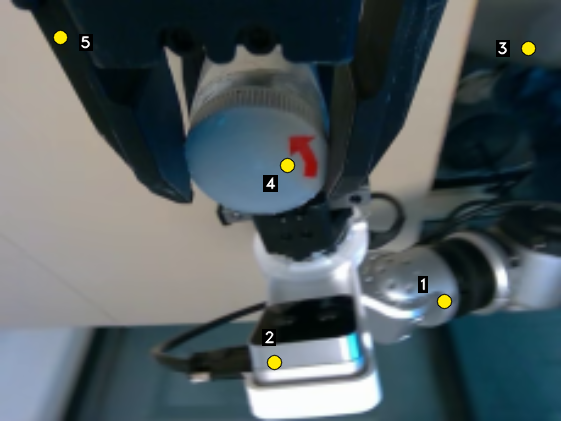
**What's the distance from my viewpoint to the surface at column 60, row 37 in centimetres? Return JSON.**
{"estimate_cm": 6.6}

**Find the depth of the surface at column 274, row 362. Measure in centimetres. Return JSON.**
{"estimate_cm": 13.4}

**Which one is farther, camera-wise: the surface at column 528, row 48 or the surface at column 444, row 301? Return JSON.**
{"estimate": "surface at column 528, row 48"}

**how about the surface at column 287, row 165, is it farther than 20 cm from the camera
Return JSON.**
{"estimate": false}

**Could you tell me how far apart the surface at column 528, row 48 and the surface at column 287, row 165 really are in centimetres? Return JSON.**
{"estimate_cm": 47.9}

